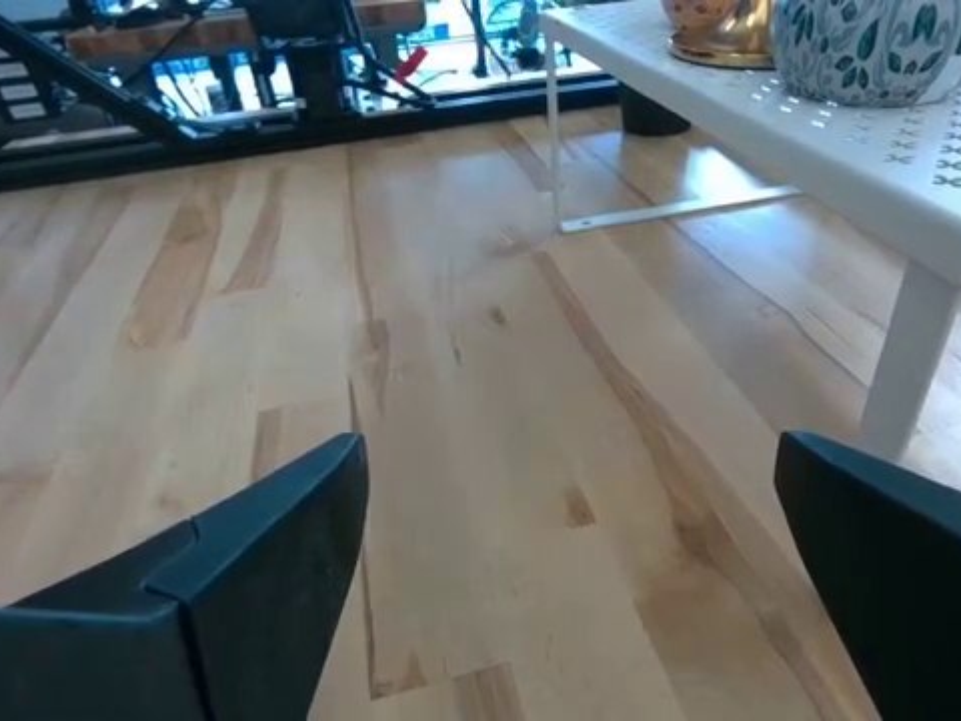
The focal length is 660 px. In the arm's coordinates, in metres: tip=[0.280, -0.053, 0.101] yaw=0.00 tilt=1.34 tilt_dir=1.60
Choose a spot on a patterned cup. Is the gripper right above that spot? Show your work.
Patterned cup: pixel (873, 41)
Going straight down, the gripper lands: below the picture
Error right in the picture ≈ 0.089 m
Error up in the picture ≈ 0.116 m
Picture right, in the arm's axes = (cos(yaw), sin(yaw)) = (cos(0.00), sin(0.00)) = (1.000, 0.000)
Picture up, in the arm's axes = (-sin(yaw), cos(yaw)) = (0.000, 1.000)
Move = error right × picture right + error up × picture up = 0.089 × (1.000, 0.000) + 0.116 × (0.000, 1.000) = (0.089, 0.116) m
Target = tip + move = (0.280, -0.053) + (0.089, 0.116) = (0.369, 0.063) m
Distance to move = √(0.089² + 0.116²) = 0.146 m
Lined up (within 0.02 m)? 0.146 ≥ 0.02, so no
